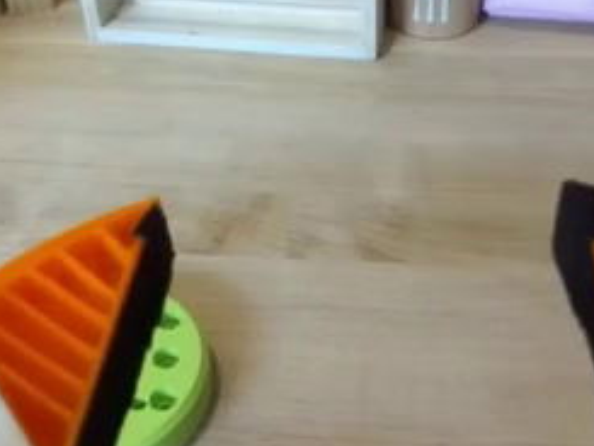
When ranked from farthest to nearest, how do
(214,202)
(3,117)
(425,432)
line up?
1. (3,117)
2. (214,202)
3. (425,432)

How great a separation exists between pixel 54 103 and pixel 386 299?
0.241 meters

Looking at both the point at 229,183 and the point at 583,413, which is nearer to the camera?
the point at 583,413

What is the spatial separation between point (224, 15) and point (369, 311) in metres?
0.249

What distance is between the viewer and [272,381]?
0.360 m

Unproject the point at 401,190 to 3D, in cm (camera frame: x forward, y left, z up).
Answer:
(44.1, -5.2, 1.7)

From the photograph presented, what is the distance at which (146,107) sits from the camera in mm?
505

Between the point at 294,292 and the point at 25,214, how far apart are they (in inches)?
5.66

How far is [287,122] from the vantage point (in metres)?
0.489

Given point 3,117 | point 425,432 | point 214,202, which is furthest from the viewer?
point 3,117

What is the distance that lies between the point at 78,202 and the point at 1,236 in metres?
0.039

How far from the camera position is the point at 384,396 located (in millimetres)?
351

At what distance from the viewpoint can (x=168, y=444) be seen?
1.074 ft

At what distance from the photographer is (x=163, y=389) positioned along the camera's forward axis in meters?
0.336

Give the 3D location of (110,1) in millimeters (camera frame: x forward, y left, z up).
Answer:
(556, 117, 140)

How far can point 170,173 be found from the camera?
1.511 feet

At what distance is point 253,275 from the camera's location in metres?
0.404

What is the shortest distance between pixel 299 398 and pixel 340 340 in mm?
33

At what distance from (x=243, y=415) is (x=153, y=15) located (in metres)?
0.301

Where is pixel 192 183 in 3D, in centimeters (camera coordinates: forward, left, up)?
(45.5, 5.3, 2.1)

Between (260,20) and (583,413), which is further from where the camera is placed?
(260,20)

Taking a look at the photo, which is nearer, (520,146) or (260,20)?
(520,146)

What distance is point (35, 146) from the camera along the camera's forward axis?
0.484 metres
